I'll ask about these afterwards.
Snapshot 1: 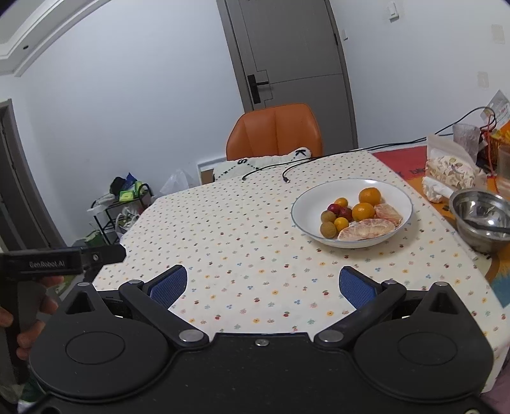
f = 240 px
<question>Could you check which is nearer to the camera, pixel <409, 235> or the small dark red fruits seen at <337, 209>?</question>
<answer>pixel <409, 235></answer>
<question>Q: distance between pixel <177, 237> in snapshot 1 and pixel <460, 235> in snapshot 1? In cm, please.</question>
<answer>54.0 cm</answer>
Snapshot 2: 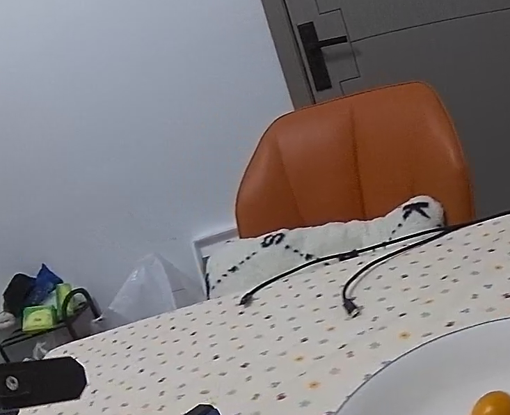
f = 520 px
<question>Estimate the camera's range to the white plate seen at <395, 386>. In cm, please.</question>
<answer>27.4 cm</answer>
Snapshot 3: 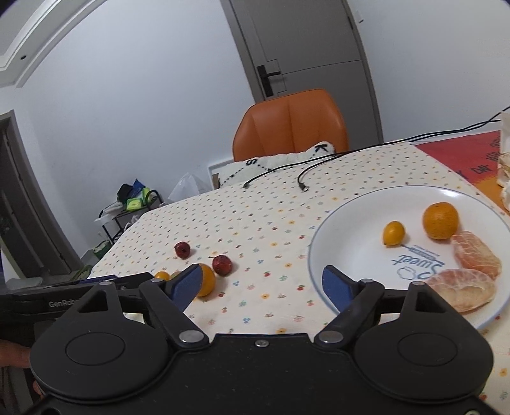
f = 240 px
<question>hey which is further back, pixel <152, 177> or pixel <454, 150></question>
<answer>pixel <152, 177></answer>
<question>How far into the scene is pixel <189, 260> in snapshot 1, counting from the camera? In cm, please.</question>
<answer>41.0 cm</answer>
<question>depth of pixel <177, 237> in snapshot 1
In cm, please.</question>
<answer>49.4 cm</answer>
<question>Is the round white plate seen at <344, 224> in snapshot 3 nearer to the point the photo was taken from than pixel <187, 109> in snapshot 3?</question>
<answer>yes</answer>
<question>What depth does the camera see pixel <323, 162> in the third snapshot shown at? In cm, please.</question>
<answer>51.6 cm</answer>
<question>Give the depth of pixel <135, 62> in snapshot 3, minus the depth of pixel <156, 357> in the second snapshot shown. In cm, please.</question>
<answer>90.3 cm</answer>
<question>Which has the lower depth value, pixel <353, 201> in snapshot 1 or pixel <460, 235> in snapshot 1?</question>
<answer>pixel <460, 235> in snapshot 1</answer>
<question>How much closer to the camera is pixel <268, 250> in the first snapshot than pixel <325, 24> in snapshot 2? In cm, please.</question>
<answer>126.8 cm</answer>
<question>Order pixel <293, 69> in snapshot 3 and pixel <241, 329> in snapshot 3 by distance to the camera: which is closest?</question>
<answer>pixel <241, 329> in snapshot 3</answer>
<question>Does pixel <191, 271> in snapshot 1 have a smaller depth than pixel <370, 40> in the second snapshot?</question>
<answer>yes</answer>
